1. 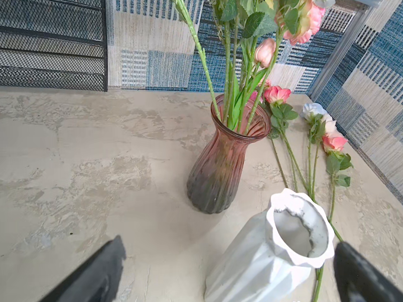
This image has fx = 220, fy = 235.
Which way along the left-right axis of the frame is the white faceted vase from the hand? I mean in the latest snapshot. right
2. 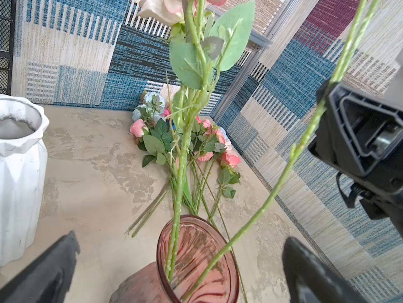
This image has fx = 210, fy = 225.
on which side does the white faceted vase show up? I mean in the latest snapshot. left
